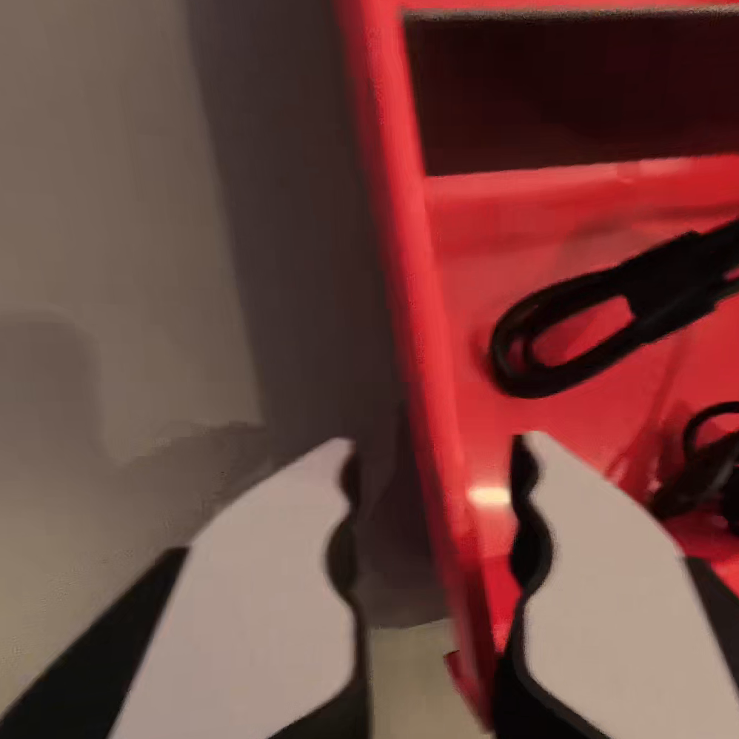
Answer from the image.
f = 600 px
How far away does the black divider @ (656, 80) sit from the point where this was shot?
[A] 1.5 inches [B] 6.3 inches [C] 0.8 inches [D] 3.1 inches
B
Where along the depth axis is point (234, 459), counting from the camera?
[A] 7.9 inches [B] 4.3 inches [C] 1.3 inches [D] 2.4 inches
A
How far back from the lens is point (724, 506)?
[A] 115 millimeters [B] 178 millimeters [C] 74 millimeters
B
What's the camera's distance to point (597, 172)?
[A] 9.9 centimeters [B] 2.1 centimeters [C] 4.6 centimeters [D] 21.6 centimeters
D
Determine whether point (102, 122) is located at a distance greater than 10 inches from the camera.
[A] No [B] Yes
A
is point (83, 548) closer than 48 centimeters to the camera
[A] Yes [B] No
A
